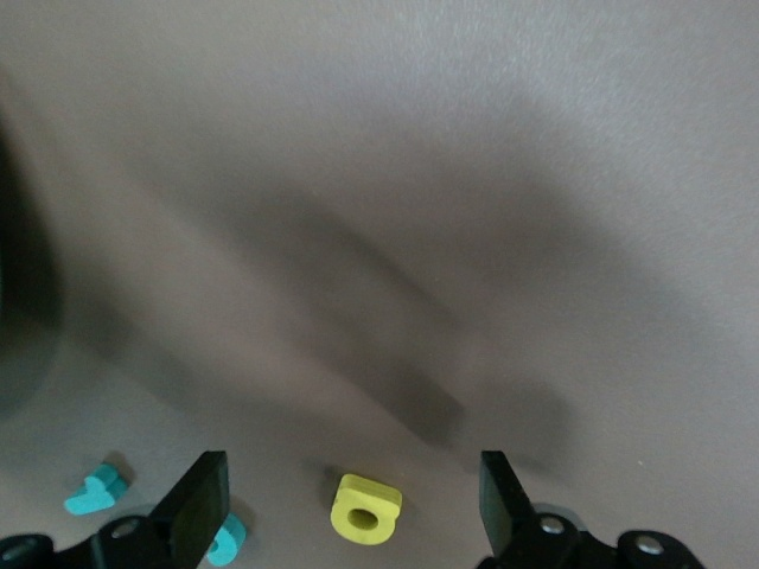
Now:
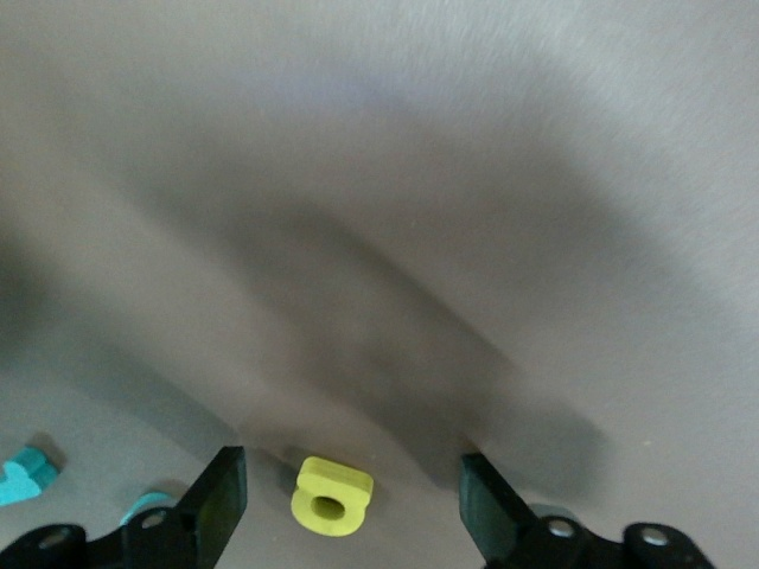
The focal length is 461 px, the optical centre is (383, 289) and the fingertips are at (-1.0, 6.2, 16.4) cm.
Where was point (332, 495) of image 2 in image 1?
[367, 507]
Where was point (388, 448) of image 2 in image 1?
[415, 465]
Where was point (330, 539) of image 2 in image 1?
[366, 548]
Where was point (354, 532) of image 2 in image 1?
[386, 541]
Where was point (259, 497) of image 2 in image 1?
[300, 510]
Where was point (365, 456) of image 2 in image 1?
[395, 474]
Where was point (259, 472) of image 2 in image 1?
[302, 488]
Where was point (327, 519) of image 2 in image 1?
[363, 529]
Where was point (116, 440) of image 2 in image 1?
[178, 457]
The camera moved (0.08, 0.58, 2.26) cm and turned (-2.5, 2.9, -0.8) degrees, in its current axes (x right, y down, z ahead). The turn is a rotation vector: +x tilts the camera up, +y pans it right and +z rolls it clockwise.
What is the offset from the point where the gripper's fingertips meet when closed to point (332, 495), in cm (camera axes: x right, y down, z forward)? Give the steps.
In image 1: (367, 507)
Lens distortion: small
Corrected for the turn = (367, 507) rotated by (2.5, -2.9, 0.8) degrees = (341, 483)
Shift in y = 483 - 495 = -12 px
Pixels from centre = 483 - 289 = 194 px
Depth = (focal length * move down - pixels from centre * move ahead) / shift = (461 * 0.58 - 194 * 2.26) / (-12) = (267.38 - 438.44) / (-12) = -171.06 / (-12) = 14.3 cm
Right of the camera = (x - centre x) * depth / focal length = (332 - 383) * 14.3 / 461 = -1.6 cm
Down from the camera = (y - centre y) * depth / focal length = (495 - 289) * 14.3 / 461 = 6.4 cm
From the fingertips = (right, down, depth) - fingertips = (-1.6, 6.4, 14.3) - (-1.0, 6.2, 16.4) = (-0.6, 0.2, -2.1) cm
Between the fingers? yes
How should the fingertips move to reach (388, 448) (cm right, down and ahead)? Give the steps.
In image 1: (415, 465)
Lens distortion: small
Corrected for the turn = (415, 465) rotated by (2.5, -2.9, 0.8) degrees = (389, 442)
Shift in y = 442 - 448 = -6 px, too small to triangulate
Depth by eye ≈ 14.6 cm
Right of the camera = (x - centre x) * depth / focal length = (388 - 383) * 14.6 / 461 = 0.2 cm
Down from the camera = (y - centre y) * depth / focal length = (448 - 289) * 14.6 / 461 = 5.0 cm
From the fingertips = (right, down, depth) - fingertips = (0.2, 5.0, 14.6) - (-1.0, 6.2, 16.4) = (1.2, -1.2, -1.8) cm
Between the fingers? maybe
